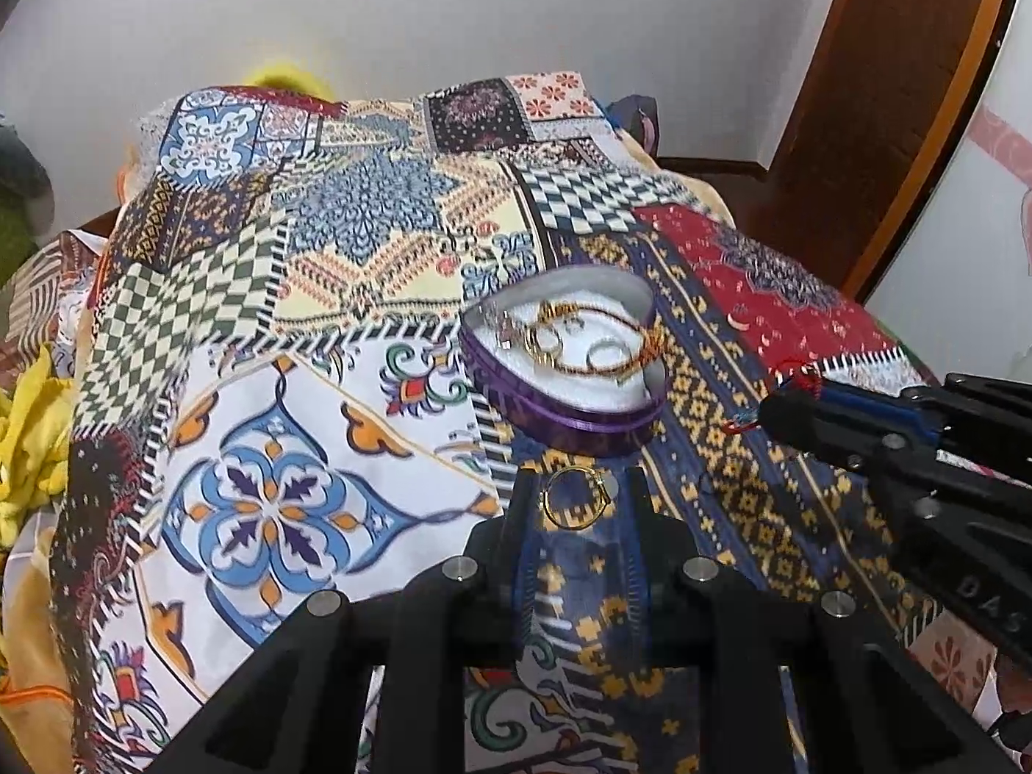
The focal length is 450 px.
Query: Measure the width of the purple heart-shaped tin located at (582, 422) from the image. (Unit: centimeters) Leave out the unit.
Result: 8.8
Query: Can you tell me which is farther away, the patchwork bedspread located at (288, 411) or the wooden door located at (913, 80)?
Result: wooden door
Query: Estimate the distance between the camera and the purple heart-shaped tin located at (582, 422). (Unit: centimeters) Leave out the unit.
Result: 18.2
